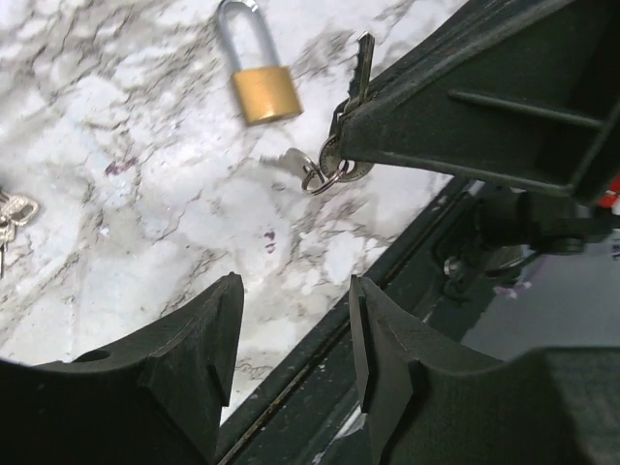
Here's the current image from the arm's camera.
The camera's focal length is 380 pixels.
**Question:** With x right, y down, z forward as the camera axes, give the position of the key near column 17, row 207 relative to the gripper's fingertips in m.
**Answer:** (-0.191, -0.038, 0.102)

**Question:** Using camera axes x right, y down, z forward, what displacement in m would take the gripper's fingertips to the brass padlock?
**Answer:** (-0.035, -0.147, 0.185)

